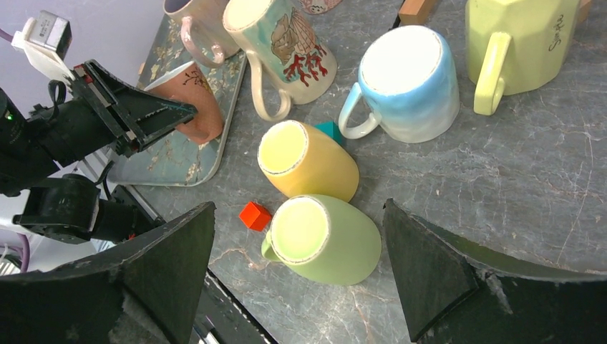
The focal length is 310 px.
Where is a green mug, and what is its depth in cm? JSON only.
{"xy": [323, 239], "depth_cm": 23.9}
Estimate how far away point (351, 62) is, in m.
0.42
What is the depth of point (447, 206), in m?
0.30
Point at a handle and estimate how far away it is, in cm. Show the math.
Location: (489, 86)
Edges: (483, 114), (504, 33)
Size in the image = sqrt((504 - 483)**2 + (114 - 33)**2) = 84 px
Physical size ~ 6.9 cm
Distance = focal length * physical size / size in the image = 310 * 6.9 / 84 = 25.5 cm
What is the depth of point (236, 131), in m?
0.48
